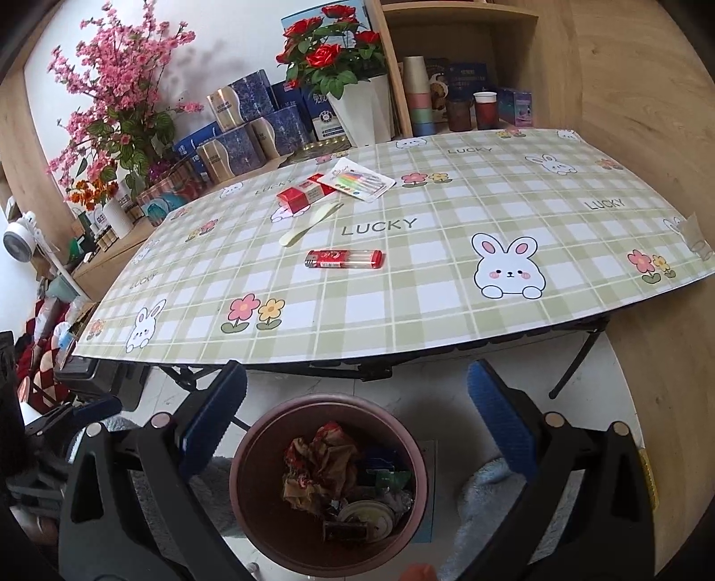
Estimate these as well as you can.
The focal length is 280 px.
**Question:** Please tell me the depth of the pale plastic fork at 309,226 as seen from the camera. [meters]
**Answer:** Approximately 0.372m

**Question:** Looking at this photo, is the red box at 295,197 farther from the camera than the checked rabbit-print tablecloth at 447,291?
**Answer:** Yes

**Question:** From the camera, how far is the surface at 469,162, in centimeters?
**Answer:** Approximately 42.0cm

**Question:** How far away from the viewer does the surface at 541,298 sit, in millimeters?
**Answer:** Approximately 201mm

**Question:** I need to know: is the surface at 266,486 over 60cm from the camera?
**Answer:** No

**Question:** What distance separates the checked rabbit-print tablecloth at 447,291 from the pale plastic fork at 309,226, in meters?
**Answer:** Approximately 0.219m

